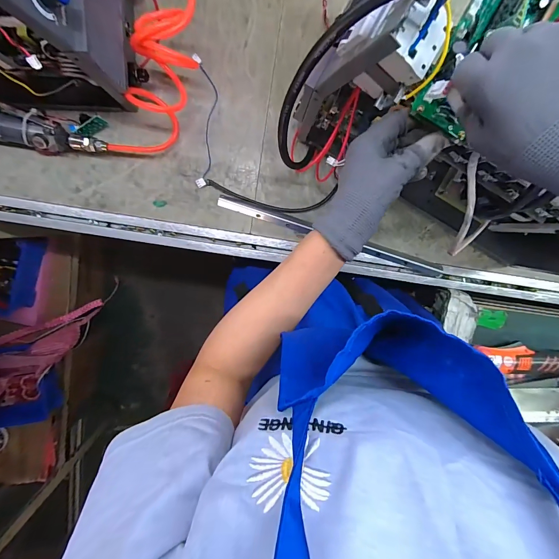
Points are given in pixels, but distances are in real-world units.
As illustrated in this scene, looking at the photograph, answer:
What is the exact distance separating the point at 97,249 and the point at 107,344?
1.227 ft

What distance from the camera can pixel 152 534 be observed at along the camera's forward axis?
0.17 meters

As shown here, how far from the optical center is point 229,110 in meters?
0.51

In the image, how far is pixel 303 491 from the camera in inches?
7.05

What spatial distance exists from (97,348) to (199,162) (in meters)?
1.04

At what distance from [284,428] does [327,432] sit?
1.17 inches

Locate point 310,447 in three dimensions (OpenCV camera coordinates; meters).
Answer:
(0.020, 0.105, 0.204)

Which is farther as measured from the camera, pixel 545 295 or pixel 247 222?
pixel 545 295

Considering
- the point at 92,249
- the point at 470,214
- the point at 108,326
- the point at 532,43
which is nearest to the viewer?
the point at 532,43

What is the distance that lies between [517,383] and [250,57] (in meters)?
0.74

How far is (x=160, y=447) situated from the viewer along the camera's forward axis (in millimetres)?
242

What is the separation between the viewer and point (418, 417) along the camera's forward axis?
0.768 feet

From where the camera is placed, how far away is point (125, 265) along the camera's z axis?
4.020 feet

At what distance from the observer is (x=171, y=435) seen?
0.25 metres

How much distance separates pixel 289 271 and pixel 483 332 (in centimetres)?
45.4

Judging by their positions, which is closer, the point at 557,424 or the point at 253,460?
the point at 253,460

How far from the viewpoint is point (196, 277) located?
1310 mm

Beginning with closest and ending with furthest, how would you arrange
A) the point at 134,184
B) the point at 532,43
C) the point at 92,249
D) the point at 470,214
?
the point at 532,43, the point at 470,214, the point at 134,184, the point at 92,249

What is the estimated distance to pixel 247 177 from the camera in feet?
1.74

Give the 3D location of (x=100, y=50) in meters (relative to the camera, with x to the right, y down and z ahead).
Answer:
(-0.202, -0.258, 0.354)

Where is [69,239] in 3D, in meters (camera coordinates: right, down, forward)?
(-0.555, -0.106, 0.846)

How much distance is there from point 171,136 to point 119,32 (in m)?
0.14

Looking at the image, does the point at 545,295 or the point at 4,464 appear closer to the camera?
the point at 545,295
